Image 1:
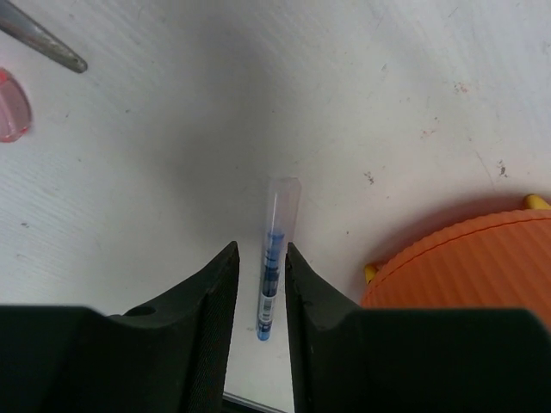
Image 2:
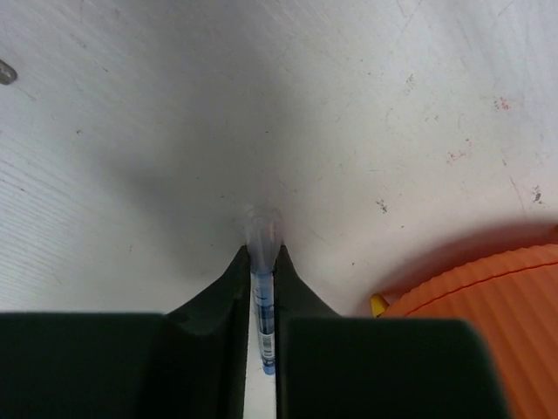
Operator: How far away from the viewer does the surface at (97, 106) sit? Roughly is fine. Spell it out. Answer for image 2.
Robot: ten centimetres
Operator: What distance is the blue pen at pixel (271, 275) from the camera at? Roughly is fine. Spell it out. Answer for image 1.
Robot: nineteen centimetres
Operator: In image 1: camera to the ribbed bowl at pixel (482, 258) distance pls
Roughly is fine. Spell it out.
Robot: fourteen centimetres
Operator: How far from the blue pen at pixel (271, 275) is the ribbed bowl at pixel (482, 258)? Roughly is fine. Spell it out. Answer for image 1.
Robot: eleven centimetres
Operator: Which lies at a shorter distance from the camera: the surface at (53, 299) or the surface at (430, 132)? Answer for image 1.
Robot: the surface at (430, 132)
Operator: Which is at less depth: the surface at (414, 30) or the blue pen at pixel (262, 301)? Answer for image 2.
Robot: the surface at (414, 30)
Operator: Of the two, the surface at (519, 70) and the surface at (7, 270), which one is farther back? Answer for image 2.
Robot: the surface at (7, 270)
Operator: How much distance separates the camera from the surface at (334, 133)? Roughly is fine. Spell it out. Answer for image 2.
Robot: eleven centimetres
